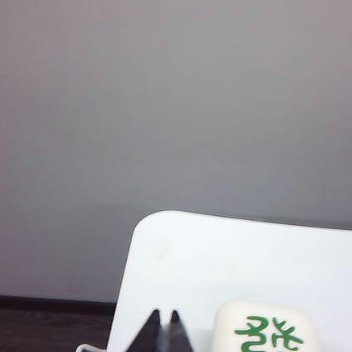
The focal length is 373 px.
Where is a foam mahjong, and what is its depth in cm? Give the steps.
Pixel: (267, 342)
Endpoints: (213, 336), (317, 336)
Span in pixels = 317 - 213 = 104 px
Real span: about 8.2 cm
Depth = focal length * real span / span in pixels = 373 * 8.2 / 104 = 29.4 cm
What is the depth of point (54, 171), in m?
0.84
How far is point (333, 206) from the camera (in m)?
0.88
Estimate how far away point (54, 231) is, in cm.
94.0
